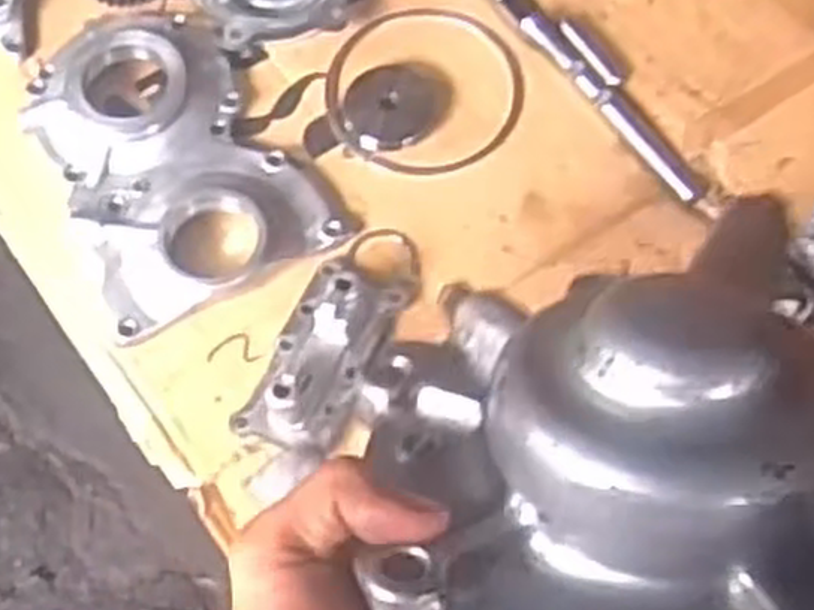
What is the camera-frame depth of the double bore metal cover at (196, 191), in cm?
94.3
